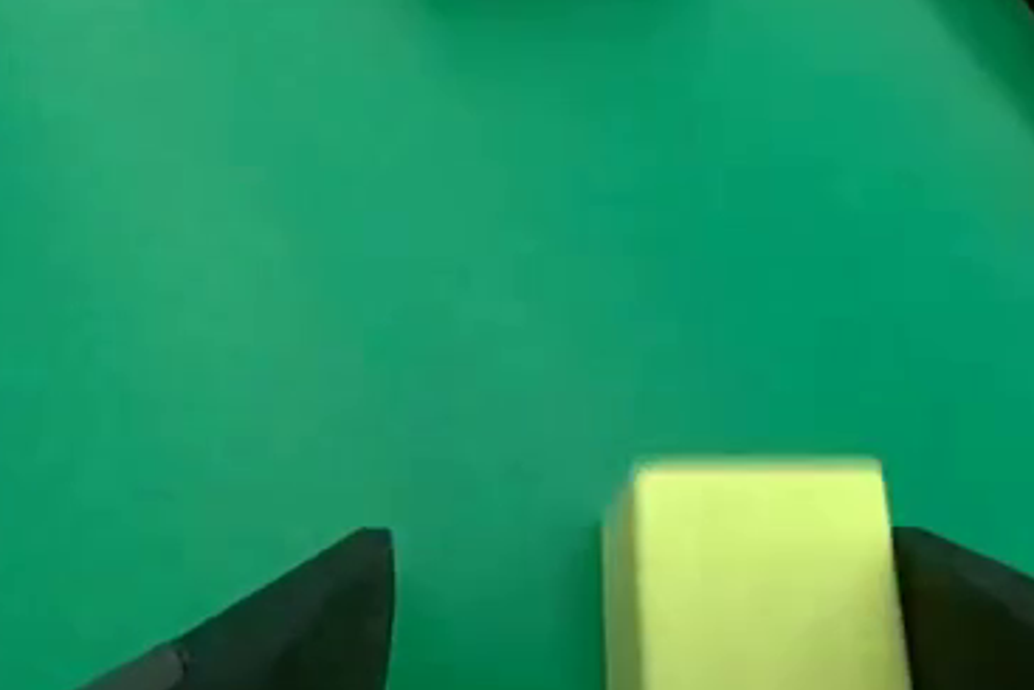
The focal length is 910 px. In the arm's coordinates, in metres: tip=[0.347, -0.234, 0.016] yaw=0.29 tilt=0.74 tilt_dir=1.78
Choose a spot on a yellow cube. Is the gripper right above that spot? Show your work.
Yellow cube: pixel (756, 604)
Spot straight below the gripper: (637, 561)
Error right in the picture ≈ 0.012 m
Error up in the picture ≈ -0.007 m
Picture right, in the arm's axes = (cos(yaw), sin(yaw)) = (cos(0.29), sin(0.29)) = (0.958, 0.286)
Picture up, in the arm's axes = (-sin(yaw), cos(yaw)) = (-0.286, 0.958)
Move = error right × picture right + error up × picture up = 0.012 × (0.958, 0.286) + (-0.007) × (-0.286, 0.958) = (0.013, -0.003) m
Target = tip + move = (0.347, -0.234) + (0.013, -0.003) = (0.360, -0.237) m
Length of the move = √(0.013² + (-0.003)²) = 0.013 m
Lined up (within 0.02 m)? 0.013 < 0.02, so yes
